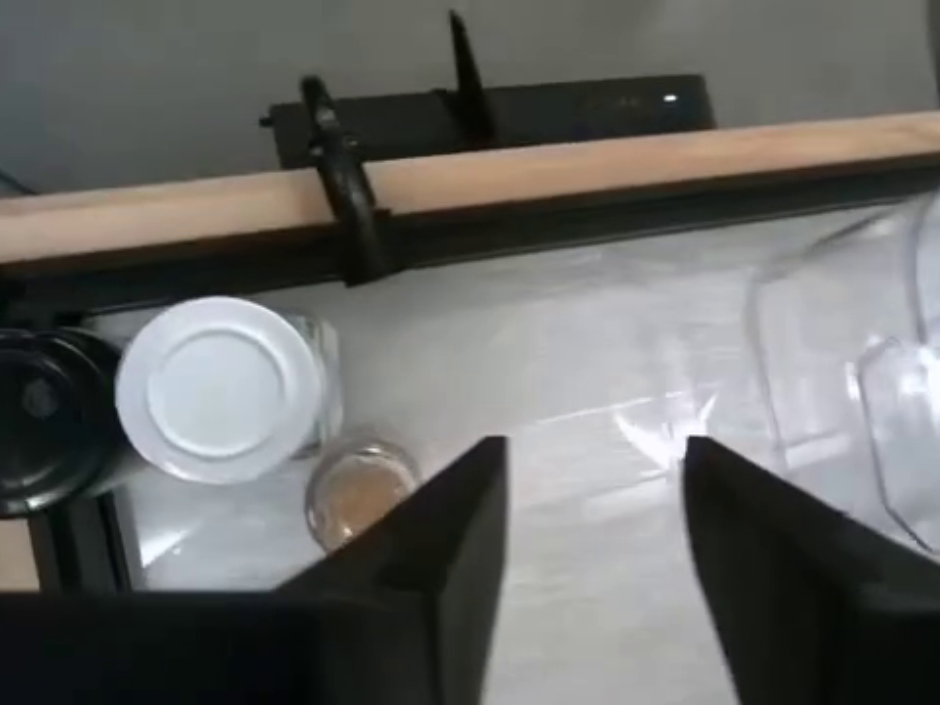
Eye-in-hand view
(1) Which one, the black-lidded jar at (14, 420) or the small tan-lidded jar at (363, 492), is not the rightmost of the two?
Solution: The black-lidded jar.
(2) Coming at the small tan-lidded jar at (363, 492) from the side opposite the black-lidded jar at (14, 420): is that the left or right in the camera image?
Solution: Right.
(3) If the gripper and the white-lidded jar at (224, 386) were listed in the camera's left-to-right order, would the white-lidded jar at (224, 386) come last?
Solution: No.
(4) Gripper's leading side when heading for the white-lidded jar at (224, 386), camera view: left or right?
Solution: Left.
